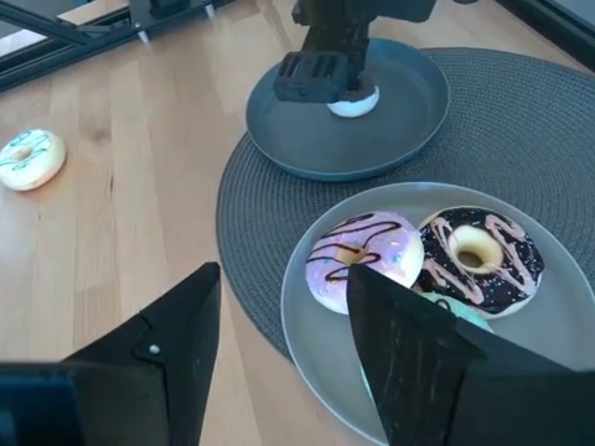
the pink donut at [376, 240] distance from fingertips (cm) = 18.0
the light grey plate at [554, 327] gripper-relative location (cm; positive means right and up and forward) = 18.2, -9.5, 11.8
left/right shift for the chocolate donut at [469, 234] (cm; use signs: + is right) = 14.2
approach-axis distance from the gripper tips to the chocolate donut at [469, 234] (cm) = 16.4
